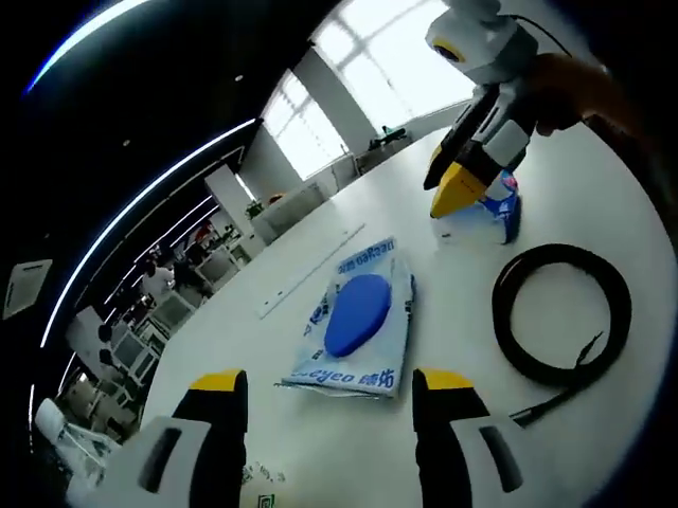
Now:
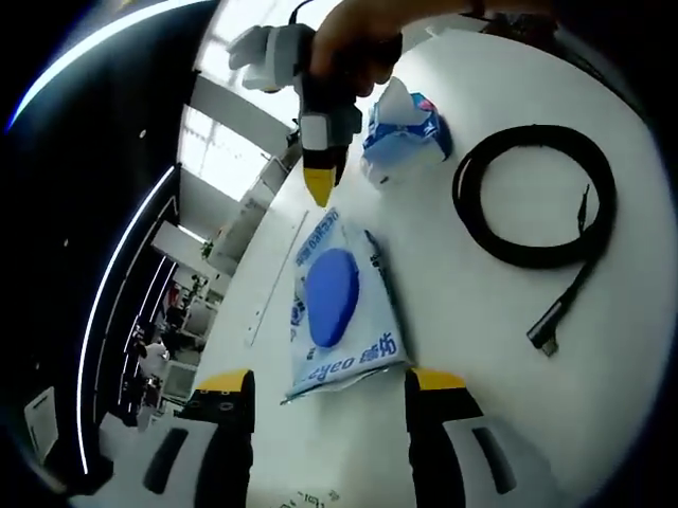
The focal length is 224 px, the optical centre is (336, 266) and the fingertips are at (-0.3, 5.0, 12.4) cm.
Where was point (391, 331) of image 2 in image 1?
[394, 369]
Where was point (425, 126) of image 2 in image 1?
[501, 205]
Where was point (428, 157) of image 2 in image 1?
[491, 235]
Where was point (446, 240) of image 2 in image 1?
[472, 316]
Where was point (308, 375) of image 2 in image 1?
[309, 372]
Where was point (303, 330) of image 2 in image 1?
[319, 331]
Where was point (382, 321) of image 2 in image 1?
[391, 358]
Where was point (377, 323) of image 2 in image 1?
[386, 357]
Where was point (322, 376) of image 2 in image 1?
[322, 379]
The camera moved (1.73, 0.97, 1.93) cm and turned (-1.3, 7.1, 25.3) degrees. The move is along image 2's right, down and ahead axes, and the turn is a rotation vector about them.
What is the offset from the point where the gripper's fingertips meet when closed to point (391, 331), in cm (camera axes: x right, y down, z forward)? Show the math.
In image 1: (394, 369)
Lens distortion: too large to triangulate
Depth ~ 13.9 cm
Right of the camera ~ 3.6 cm
Down from the camera ~ 4.2 cm
Offset = (right, down, depth) - fingertips = (3.6, 4.2, 13.9) - (-0.3, 5.0, 12.4) = (3.9, -0.8, 1.5) cm
Would closing now pinch that exact spot? maybe
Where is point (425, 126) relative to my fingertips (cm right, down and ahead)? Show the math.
In image 1: (501, 205)
Lens distortion: noticeable, but triangulation still works here
With the camera's turn undone = (501, 205) rotated by (1.3, -7.1, -25.3) degrees = (425, 149)
Disparity in y = 149 - 126 = 23 px
Pixels from centre = 149 - 266 = -117 px
Depth = (focal length * move down - pixels from centre * move ahead) / disparity = (224 * 0.97 - (-117) * 1.93) / 23 = (217.28 - (-225.81)) / 23 = 443.09 / 23 = 19.3 cm
Right of the camera ~ 9.6 cm
Down from the camera ~ -15.1 cm
Offset = (right, down, depth) - fingertips = (9.6, -15.1, 19.3) - (-0.3, 5.0, 12.4) = (9.9, -20.1, 6.9) cm
Would closing now pinch that exact spot? no
